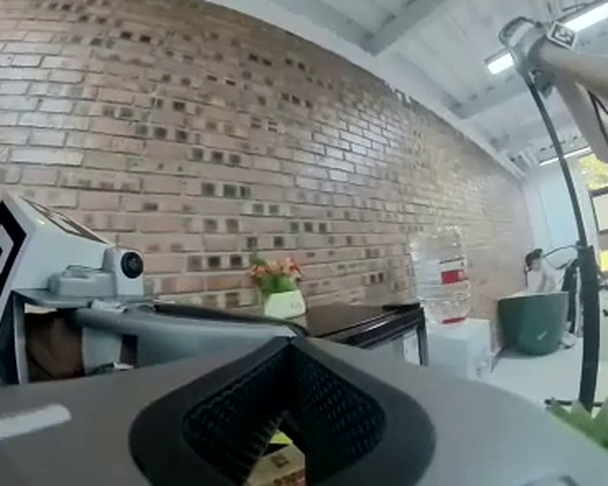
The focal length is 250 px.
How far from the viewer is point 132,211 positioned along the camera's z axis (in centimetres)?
63.6

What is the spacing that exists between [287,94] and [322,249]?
0.726m

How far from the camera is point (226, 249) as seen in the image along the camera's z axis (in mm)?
790

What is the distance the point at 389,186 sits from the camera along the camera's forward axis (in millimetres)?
1362

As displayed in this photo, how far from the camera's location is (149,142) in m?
0.678

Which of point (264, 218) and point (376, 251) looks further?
point (376, 251)

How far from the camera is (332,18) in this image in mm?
1430

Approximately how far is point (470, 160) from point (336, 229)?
229.7 centimetres

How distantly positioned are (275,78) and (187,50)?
416 millimetres

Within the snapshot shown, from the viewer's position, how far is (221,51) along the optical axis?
0.859 m

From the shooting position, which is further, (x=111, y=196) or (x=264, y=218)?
(x=264, y=218)

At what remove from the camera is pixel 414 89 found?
1866mm

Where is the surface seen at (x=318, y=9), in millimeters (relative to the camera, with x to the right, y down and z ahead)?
(123, -1645, 1337)

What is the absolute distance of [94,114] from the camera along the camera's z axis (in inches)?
22.69

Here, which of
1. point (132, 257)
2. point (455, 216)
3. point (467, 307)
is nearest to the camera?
point (132, 257)

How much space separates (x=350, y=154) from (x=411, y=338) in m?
0.928

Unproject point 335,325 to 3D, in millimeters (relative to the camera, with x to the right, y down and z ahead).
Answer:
(75, 198, 589)

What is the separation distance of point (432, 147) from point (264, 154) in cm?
155.9

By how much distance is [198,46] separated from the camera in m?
0.800

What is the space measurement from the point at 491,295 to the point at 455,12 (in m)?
2.512

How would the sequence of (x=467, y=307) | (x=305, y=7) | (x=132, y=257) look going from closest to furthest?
(x=132, y=257)
(x=467, y=307)
(x=305, y=7)

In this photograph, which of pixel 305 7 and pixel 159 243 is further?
pixel 305 7

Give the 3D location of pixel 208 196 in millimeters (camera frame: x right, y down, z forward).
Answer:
(-314, -149, 776)
